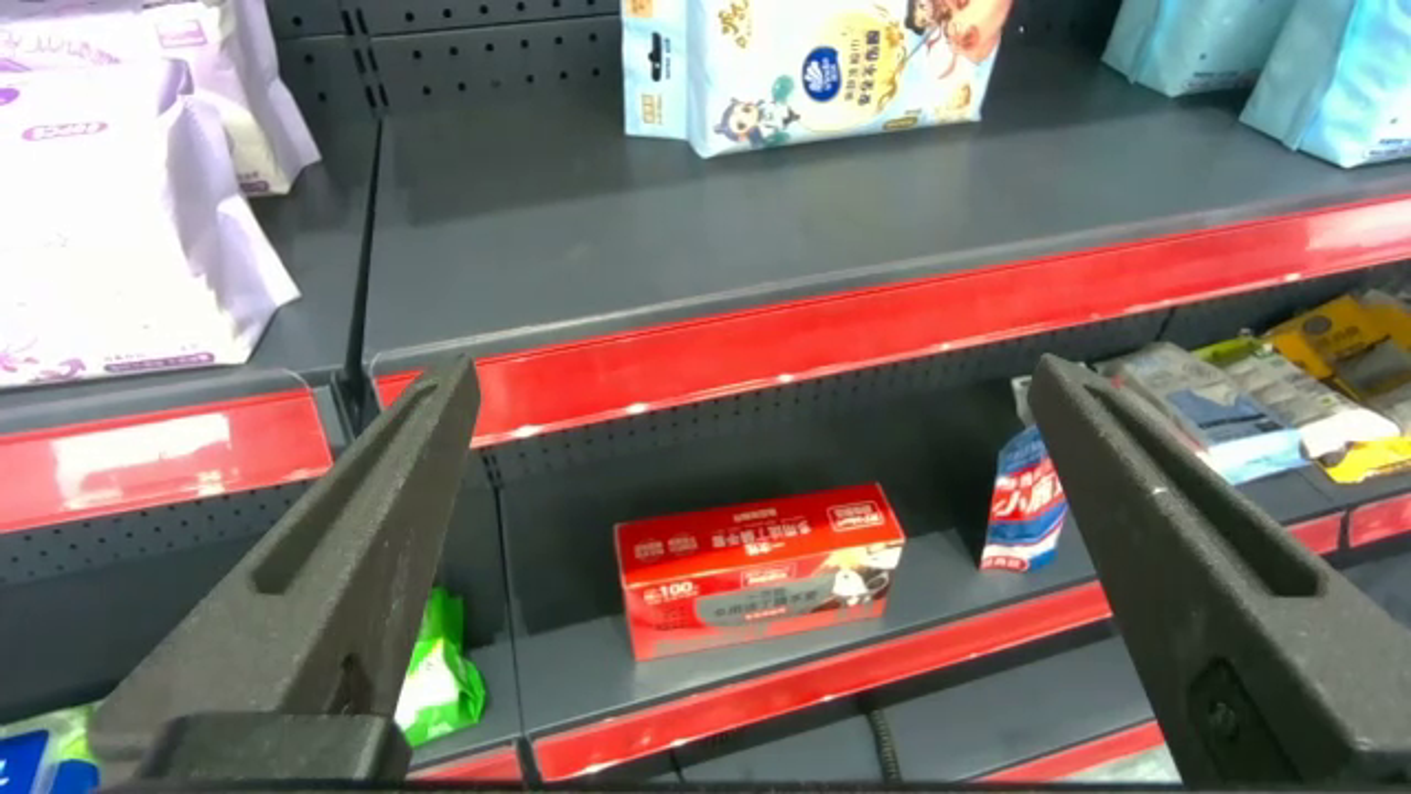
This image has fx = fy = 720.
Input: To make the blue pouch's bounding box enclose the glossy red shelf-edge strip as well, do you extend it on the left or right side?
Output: left
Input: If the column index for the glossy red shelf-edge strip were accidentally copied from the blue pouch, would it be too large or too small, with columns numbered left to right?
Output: too large
